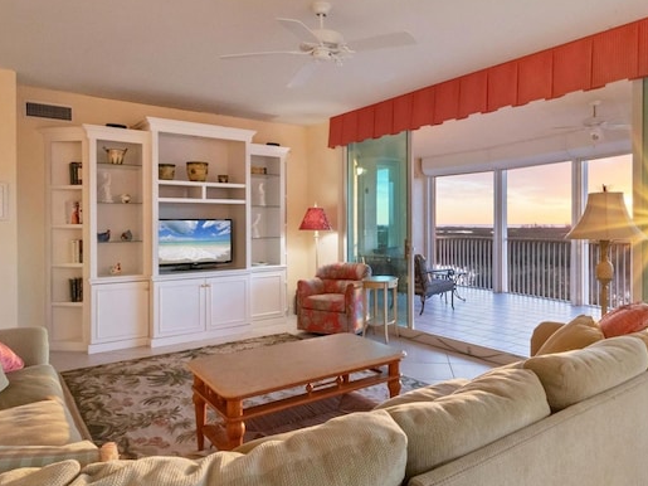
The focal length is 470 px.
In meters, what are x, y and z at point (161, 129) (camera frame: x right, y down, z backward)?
(-1.66, -1.16, -4.90)

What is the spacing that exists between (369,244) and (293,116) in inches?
73.1

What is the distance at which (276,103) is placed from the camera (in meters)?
5.26

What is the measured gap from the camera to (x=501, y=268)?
320 inches

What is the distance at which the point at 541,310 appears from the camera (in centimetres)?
665

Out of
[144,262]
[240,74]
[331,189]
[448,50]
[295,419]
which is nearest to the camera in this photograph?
[295,419]

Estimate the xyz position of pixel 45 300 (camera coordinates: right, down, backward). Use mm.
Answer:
(-2772, 574, -4797)

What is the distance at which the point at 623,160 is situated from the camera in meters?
6.43

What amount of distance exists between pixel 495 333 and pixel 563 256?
3.02 metres

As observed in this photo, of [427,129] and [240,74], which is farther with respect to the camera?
[427,129]

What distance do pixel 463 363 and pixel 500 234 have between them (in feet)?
14.8

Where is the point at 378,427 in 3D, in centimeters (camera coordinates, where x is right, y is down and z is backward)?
(11, 38, -95)

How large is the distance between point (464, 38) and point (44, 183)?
4.12 metres

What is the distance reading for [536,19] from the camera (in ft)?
9.99

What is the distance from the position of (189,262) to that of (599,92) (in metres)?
4.66

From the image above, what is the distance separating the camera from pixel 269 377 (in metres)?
2.48

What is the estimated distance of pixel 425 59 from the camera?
382 cm

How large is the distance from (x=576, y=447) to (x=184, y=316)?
4.39 metres

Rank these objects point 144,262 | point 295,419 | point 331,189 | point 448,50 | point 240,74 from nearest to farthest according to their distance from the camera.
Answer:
1. point 295,419
2. point 448,50
3. point 240,74
4. point 144,262
5. point 331,189

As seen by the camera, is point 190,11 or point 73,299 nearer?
point 190,11

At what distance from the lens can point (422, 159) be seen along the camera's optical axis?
8582 mm

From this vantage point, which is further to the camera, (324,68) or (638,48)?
(324,68)

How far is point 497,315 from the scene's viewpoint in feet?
20.6
